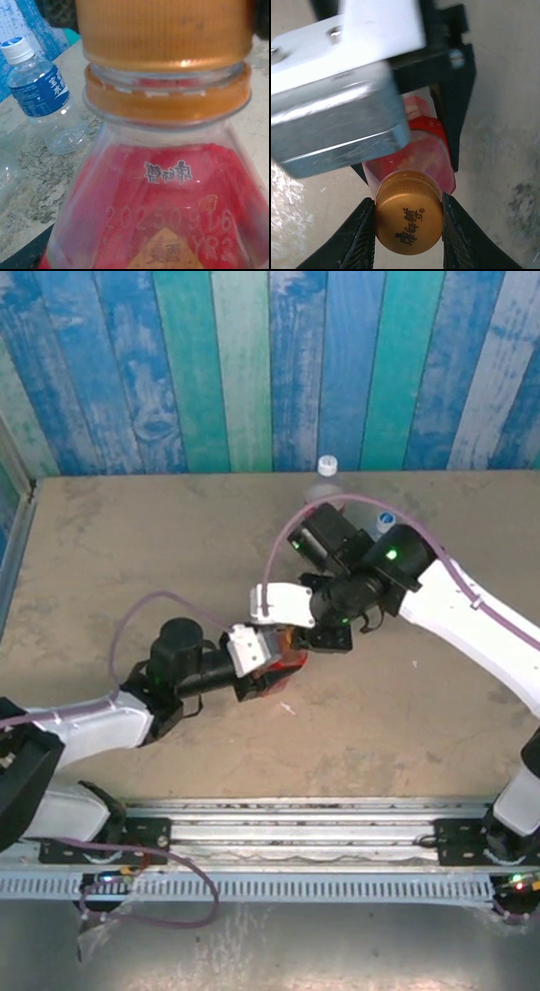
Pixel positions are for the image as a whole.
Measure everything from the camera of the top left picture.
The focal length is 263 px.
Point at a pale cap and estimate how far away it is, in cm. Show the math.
Position in the image: (16, 48)
Edges: (4, 57), (29, 43)
Span in the image = √((29 − 4)² + (57 − 43)²) = 29 px
Physical span ≈ 3.1 cm
Distance from the camera = focal length × physical span / span in the image = 263 × 3.1 / 29 = 28.1 cm
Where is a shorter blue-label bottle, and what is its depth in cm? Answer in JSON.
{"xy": [42, 96], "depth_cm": 31.5}
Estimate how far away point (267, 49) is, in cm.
47.2
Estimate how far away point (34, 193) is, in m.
0.33
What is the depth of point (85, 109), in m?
0.46
